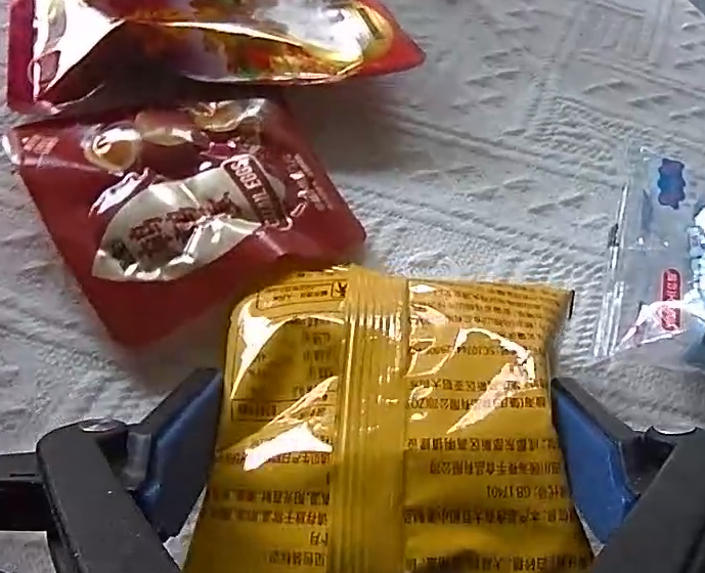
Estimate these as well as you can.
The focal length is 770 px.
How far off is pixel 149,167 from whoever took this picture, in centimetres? About 17.9 cm from the camera.
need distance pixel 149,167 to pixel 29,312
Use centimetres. Roughly 4.5 cm.
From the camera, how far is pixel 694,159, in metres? I'd say 0.238 m.
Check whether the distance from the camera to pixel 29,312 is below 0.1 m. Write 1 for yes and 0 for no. 0
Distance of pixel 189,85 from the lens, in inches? Depth: 7.9 in.
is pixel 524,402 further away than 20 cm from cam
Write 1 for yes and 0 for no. 0
